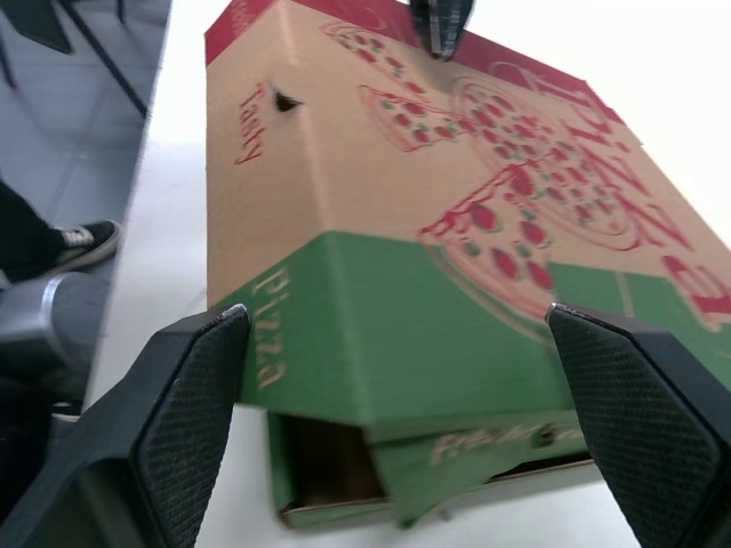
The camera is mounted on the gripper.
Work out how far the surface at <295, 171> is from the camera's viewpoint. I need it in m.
0.113 metres
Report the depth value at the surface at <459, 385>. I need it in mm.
93 millimetres
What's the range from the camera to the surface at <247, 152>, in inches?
5.1 inches
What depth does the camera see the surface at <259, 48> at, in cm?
15.3 centimetres
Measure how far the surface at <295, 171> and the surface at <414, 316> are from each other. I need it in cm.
4.8 centimetres
